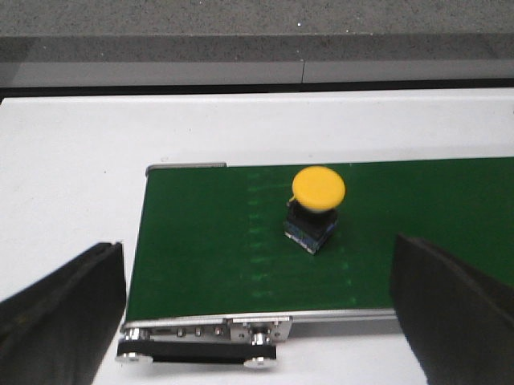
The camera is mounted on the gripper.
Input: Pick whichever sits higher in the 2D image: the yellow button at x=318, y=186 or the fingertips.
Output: The yellow button at x=318, y=186
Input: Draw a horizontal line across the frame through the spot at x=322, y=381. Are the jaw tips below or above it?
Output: Above
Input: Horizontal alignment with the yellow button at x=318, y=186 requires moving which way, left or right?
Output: Right
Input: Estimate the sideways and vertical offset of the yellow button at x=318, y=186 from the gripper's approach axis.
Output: 4.9 centimetres right and 4.1 centimetres down
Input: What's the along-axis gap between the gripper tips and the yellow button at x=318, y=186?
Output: Approx. 18.0 centimetres
